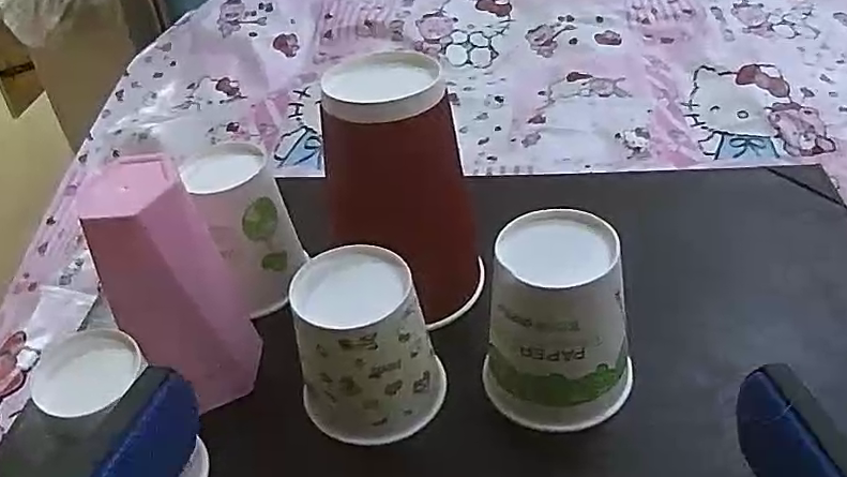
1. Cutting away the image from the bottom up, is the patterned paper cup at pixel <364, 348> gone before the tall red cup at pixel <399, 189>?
yes
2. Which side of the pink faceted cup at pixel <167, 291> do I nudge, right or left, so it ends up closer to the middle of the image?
left
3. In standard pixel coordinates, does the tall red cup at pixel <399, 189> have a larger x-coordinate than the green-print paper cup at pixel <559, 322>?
no
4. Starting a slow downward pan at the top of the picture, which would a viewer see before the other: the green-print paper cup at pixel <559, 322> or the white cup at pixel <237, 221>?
the white cup
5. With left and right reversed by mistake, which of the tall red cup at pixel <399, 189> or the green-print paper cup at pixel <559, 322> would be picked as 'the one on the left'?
the green-print paper cup
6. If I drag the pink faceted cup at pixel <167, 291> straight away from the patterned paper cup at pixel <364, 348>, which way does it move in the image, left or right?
left
